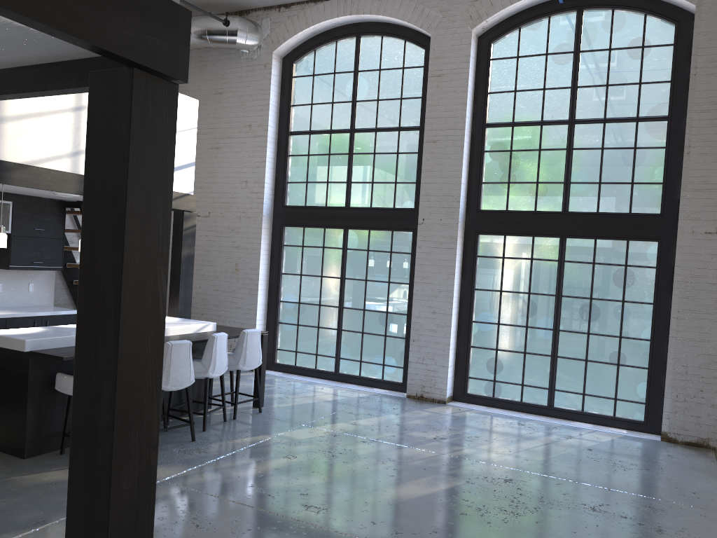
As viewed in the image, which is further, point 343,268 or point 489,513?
point 343,268

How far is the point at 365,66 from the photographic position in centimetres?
883

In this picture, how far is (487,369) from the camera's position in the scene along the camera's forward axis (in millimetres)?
8011

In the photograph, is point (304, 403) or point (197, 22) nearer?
point (304, 403)

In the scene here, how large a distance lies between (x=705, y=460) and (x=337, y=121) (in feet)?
20.5

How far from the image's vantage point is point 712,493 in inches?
205

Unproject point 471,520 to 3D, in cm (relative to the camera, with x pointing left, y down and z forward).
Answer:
(-79, 168, 433)

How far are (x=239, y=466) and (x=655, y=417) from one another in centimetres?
479

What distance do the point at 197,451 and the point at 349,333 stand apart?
12.5ft

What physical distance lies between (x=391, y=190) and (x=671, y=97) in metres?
3.57

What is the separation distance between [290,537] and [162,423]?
2.80m

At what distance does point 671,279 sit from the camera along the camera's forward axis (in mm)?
7003

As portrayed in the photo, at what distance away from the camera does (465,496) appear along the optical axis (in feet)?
15.7

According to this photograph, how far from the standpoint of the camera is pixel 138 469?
164 centimetres

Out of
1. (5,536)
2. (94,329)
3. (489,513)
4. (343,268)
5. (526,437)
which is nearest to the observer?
(94,329)

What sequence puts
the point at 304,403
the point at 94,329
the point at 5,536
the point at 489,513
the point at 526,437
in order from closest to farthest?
the point at 94,329
the point at 5,536
the point at 489,513
the point at 526,437
the point at 304,403

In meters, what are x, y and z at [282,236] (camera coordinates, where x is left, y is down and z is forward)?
(1.15, -0.64, 9.39)

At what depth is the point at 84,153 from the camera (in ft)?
19.4

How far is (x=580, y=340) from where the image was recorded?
750 centimetres

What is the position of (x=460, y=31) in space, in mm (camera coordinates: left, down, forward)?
(-1290, -3132, 7863)

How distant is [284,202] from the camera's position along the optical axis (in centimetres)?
937

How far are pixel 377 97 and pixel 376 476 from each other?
5537mm

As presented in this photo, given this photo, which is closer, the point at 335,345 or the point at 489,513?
the point at 489,513
